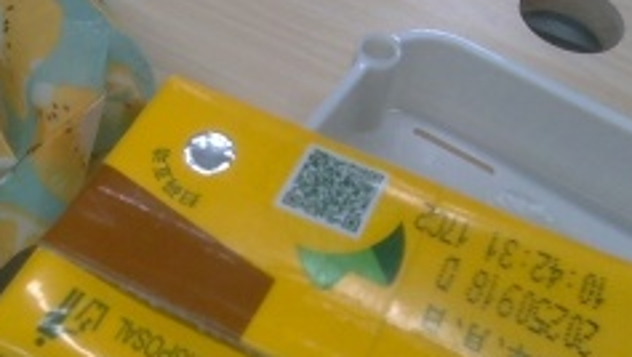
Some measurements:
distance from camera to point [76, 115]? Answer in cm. Roughly 15.0 centimetres from the viewpoint.
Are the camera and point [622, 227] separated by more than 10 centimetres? Yes
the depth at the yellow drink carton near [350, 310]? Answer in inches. 2.7 inches.
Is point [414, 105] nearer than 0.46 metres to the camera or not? Yes
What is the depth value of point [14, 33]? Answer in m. Looks like 0.156 metres.
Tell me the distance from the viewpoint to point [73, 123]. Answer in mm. 150 millimetres, roughly.
